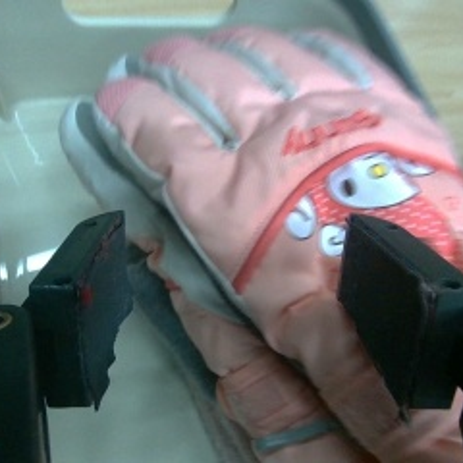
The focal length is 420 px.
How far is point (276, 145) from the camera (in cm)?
12.2
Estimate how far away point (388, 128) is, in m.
0.11
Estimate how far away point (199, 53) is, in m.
0.14
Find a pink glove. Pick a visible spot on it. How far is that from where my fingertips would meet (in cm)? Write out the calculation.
Where the fingertips would meet: at (232, 259), depth ≈ 11.4 cm
Pink glove: at (251, 134), depth ≈ 12.7 cm
Ahead = object depth − fingertip depth = 12.7 − 11.4 = 1.3 cm
Right of the fingertips ≈ 0.7 cm
Down from the fingertips ≈ -3.7 cm
Total distance = √(ahead² + right² + down²) = √(1.3² + 0.7² + (-3.7)²) = 4.0 cm
